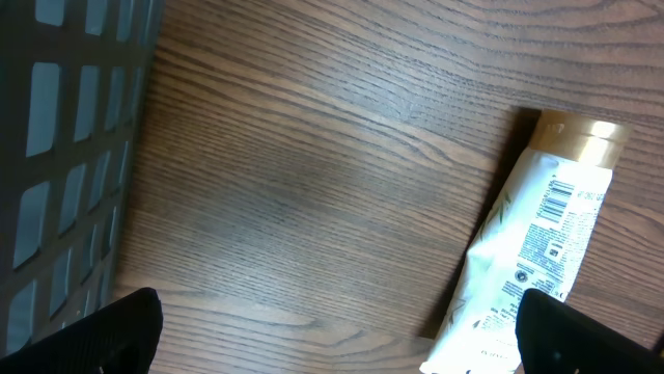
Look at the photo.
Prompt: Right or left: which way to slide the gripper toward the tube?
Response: right

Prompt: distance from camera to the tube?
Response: 23.7cm

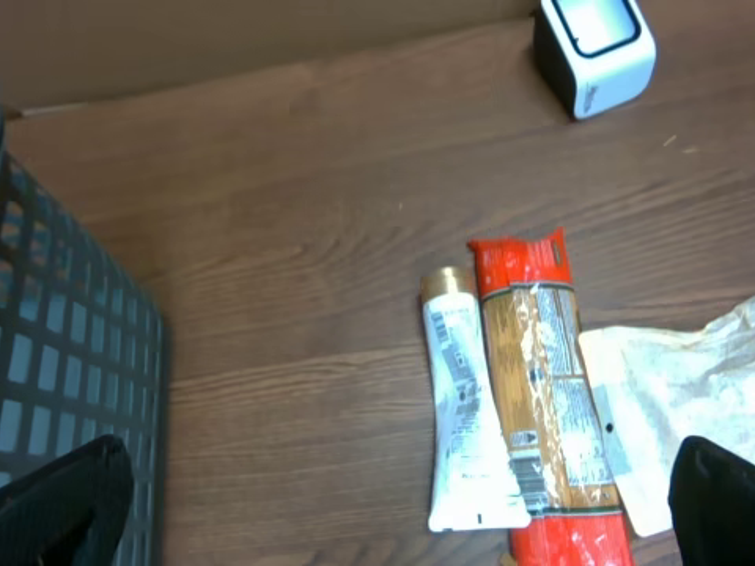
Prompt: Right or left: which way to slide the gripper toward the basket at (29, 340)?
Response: left

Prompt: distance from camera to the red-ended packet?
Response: 37.3cm

